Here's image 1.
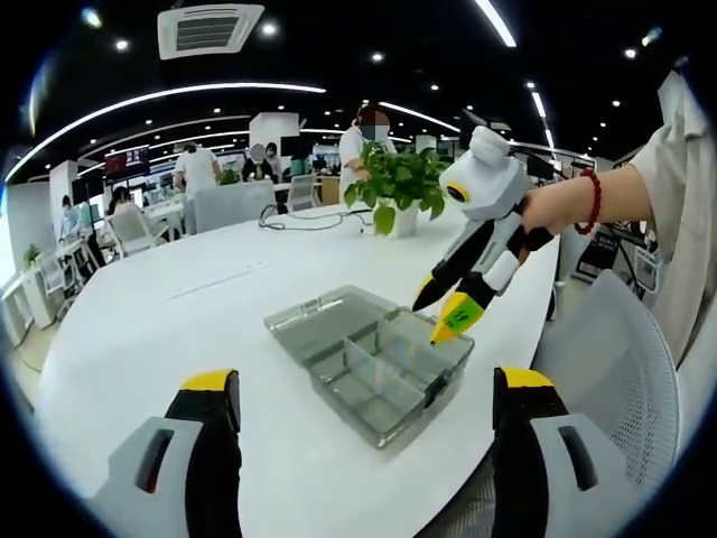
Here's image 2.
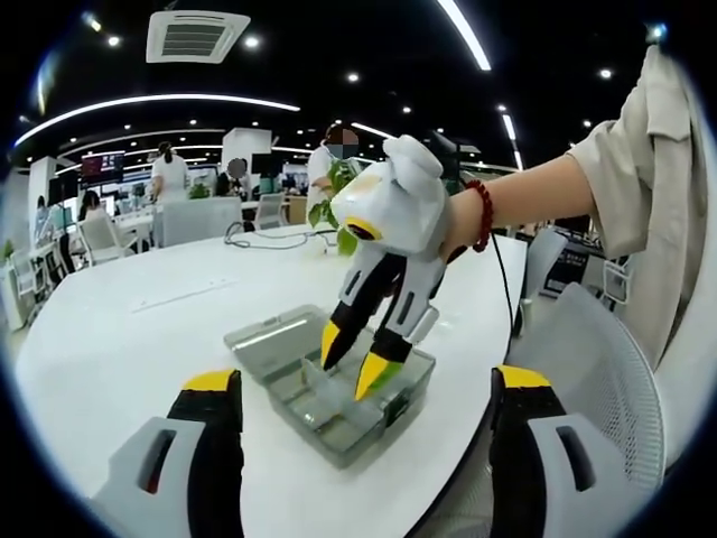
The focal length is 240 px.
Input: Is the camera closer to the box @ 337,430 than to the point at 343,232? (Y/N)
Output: Y
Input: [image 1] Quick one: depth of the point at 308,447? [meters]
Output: 0.169
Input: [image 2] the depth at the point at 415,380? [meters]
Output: 0.212
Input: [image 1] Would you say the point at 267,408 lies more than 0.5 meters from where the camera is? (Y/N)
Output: N
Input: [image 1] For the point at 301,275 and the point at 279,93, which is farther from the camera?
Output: point at 279,93
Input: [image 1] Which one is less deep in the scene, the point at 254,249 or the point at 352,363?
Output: point at 352,363
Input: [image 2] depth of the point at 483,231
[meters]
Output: 0.186
